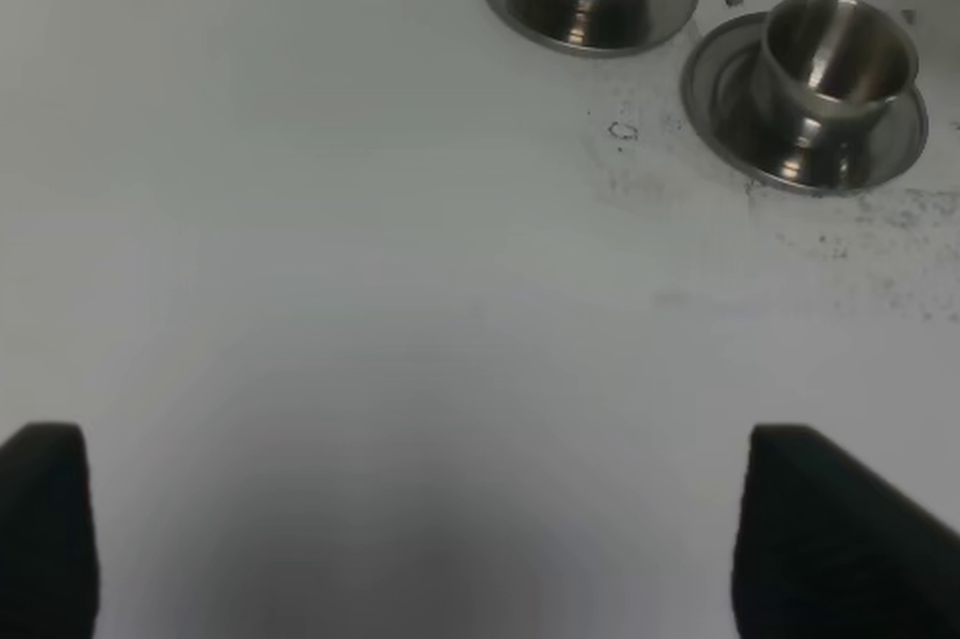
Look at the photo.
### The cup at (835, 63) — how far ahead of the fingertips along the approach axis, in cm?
35 cm

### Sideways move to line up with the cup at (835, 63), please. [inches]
7 in to the right

